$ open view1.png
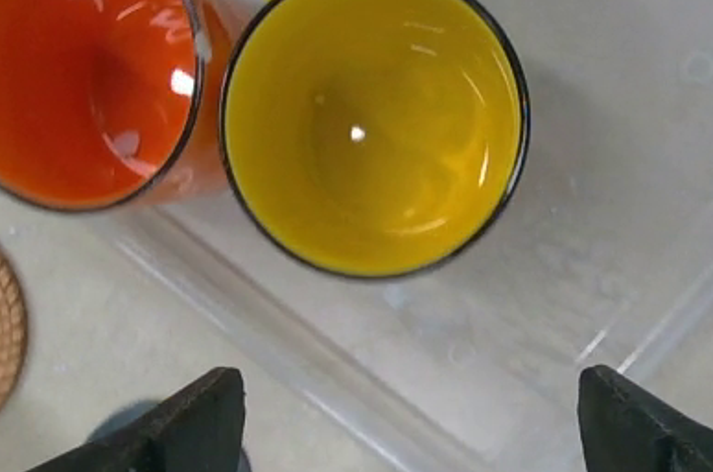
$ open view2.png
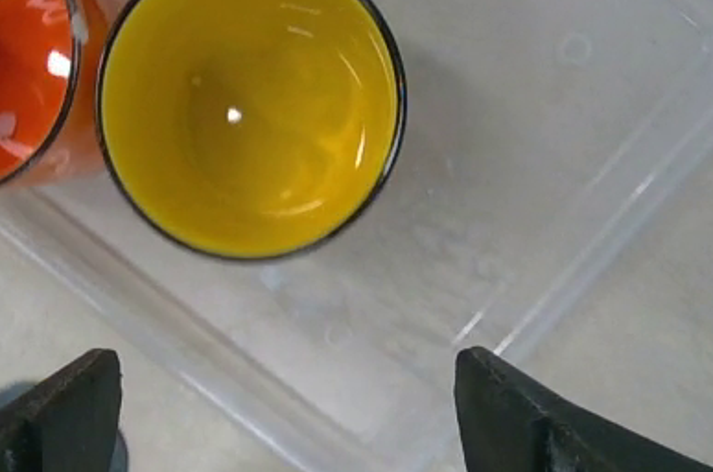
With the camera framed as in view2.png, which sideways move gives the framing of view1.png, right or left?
left
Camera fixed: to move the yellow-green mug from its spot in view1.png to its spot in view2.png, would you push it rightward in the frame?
no
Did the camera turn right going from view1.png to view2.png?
yes
